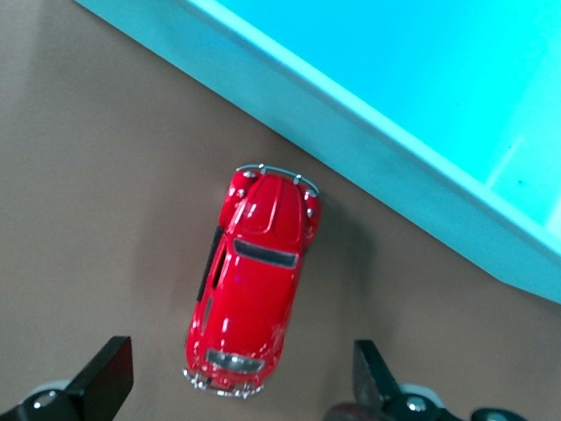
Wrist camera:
Query: To get the toy at (x=251, y=284) straight ahead of the gripper, up or down in its camera view?
1: up
2: down
Result: 1
